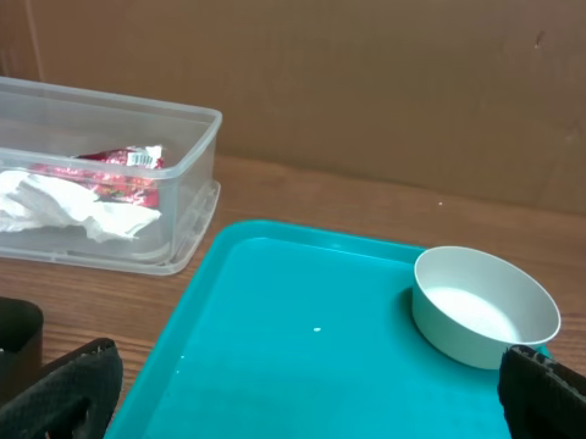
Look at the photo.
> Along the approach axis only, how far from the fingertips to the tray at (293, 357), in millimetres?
The tray at (293, 357): 152 mm.
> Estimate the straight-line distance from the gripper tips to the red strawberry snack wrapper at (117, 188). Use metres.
About 0.283 m straight-line.
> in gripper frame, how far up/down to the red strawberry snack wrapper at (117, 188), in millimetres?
It's 46 mm down in the gripper's frame.
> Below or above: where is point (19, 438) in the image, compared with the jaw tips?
In the image, point (19, 438) is below the jaw tips.
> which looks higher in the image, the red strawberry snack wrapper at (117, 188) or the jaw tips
The red strawberry snack wrapper at (117, 188) is higher in the image.
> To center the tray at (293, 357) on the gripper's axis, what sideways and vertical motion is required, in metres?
Move the gripper 0.014 m left and 0.153 m down.
